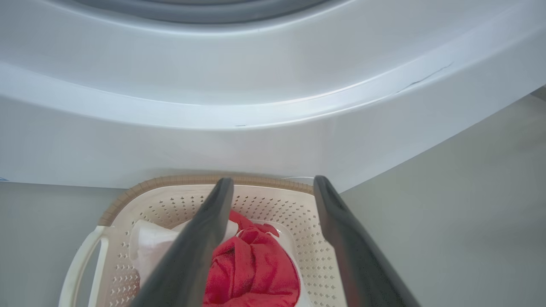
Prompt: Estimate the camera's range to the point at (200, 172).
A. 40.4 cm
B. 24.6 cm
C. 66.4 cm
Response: B. 24.6 cm

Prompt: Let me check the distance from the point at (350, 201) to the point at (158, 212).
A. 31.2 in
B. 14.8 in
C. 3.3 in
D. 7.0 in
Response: B. 14.8 in

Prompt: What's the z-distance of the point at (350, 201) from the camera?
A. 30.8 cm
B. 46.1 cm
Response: B. 46.1 cm

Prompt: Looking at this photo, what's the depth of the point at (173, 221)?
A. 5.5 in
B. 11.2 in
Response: B. 11.2 in

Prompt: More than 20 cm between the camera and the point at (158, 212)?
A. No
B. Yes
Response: B. Yes

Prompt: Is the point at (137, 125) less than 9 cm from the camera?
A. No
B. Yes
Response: A. No

